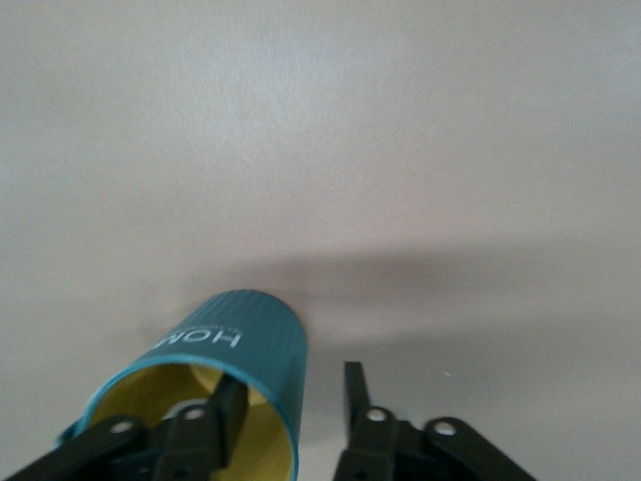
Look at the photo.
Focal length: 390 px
Pixel 548,286 appears at a camera distance of 8.9 inches.
Pixel 98,260 appears at a camera distance of 9.2 inches.
The cup @ 235,376 appears at a camera distance of 5.5 inches.
Pixel 286,385 appears at a camera distance of 6.2 inches.
Pixel 262,312 appears at a camera distance of 8.0 inches.
Pixel 144,280 appears at a camera distance of 9.3 inches.
As far as I can tell, pixel 12,160 is 9.0 inches from the camera.
The cup @ 235,376 lies at a distance from pixel 12,160 of about 7.9 inches.
